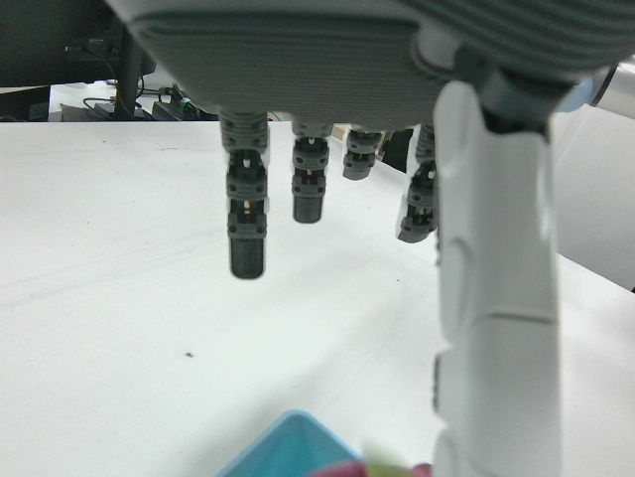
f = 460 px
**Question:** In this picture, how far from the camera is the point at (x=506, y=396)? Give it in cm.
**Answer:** 6.5

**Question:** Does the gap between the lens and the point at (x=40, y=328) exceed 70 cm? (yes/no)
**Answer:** no

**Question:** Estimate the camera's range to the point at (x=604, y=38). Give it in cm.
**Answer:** 6.2

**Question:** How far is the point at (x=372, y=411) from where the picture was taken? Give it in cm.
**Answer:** 42.8

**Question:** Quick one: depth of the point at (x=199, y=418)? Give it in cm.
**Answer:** 36.0

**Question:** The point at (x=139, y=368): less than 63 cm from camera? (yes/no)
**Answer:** yes

